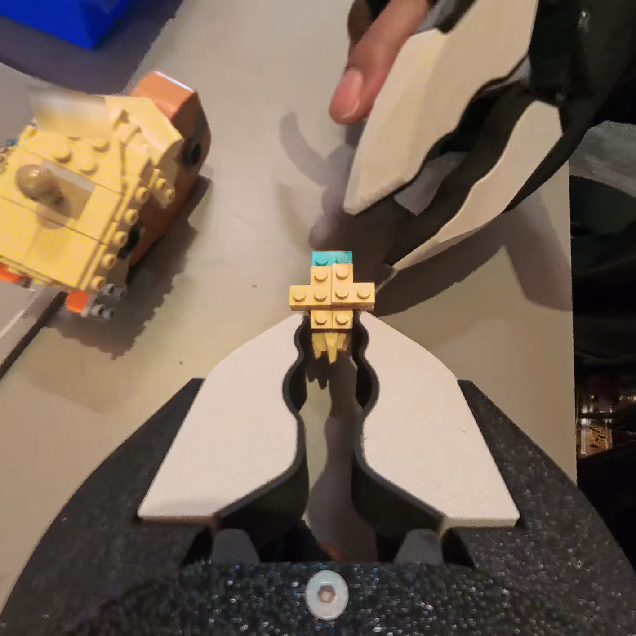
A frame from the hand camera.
(1) How far into the scene is the larger tan model at pixel (87,197), counting from the camera in millimetres?
Solution: 118
(2) What is the distance between the camera and pixel (4,256) in millimetres?
Solution: 114
(3) Tell me the distance from the camera to pixel (382,414). [millimetres]
Solution: 81
(4) Compute the depth of the grey table at pixel (227,80) in camera coordinates. [millimetres]
Solution: 221
(5) Which is nearest the camera out of pixel (18,25) and pixel (345,560)?
Solution: pixel (345,560)
